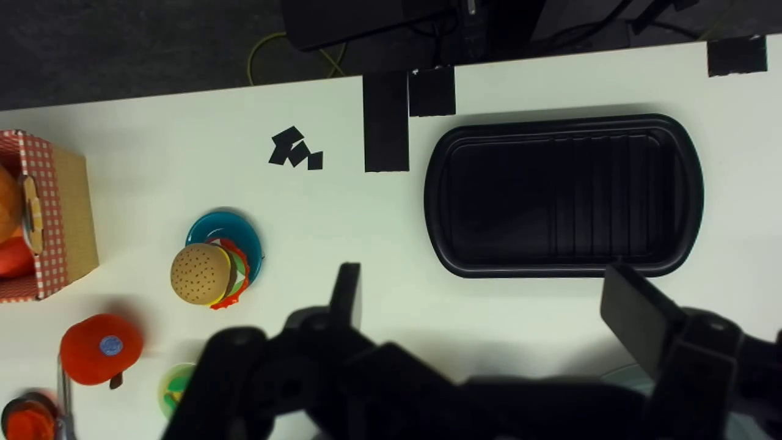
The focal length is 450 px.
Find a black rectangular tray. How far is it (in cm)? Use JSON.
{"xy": [560, 197], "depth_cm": 44.9}
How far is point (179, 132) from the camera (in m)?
0.527
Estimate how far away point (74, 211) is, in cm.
53.1
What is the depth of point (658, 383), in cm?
8.6
